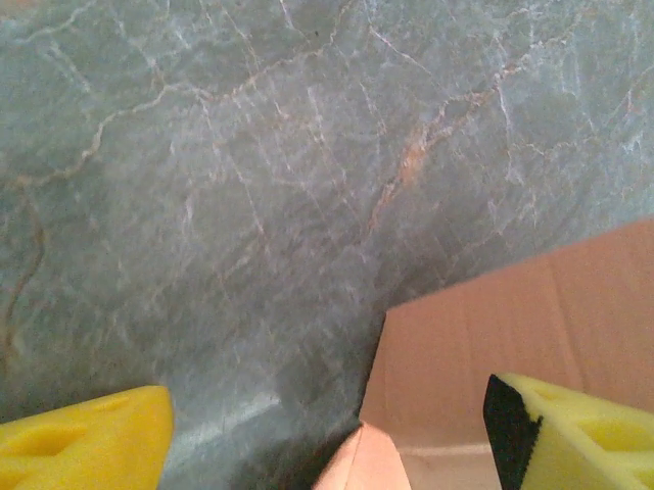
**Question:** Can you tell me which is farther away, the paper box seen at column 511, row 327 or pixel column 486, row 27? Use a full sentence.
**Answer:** Out of the paper box seen at column 511, row 327 and pixel column 486, row 27, the one further from the camera is pixel column 486, row 27.

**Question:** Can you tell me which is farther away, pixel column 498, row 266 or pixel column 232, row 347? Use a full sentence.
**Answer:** Out of pixel column 498, row 266 and pixel column 232, row 347, the one further from the camera is pixel column 498, row 266.

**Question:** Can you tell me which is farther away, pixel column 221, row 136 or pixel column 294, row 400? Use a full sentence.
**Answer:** Out of pixel column 221, row 136 and pixel column 294, row 400, the one further from the camera is pixel column 294, row 400.

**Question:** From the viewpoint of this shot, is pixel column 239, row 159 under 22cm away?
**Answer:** yes

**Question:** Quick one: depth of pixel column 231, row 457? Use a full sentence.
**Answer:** The camera sees pixel column 231, row 457 at a depth of 11cm.

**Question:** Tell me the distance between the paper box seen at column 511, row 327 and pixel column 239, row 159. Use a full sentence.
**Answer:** The segment joining the paper box seen at column 511, row 327 and pixel column 239, row 159 has a length of 8cm.

